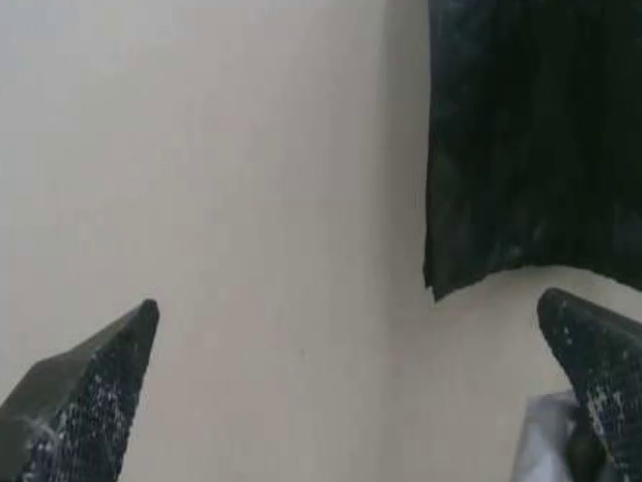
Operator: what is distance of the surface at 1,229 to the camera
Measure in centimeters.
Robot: 45.1 centimeters
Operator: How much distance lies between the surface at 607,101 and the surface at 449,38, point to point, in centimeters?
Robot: 17.4 centimeters
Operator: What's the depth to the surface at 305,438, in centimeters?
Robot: 54.4 centimeters
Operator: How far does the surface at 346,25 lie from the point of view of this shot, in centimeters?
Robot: 46.8 centimeters
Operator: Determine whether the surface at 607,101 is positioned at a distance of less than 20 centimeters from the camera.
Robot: no
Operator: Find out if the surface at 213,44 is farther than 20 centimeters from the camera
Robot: yes
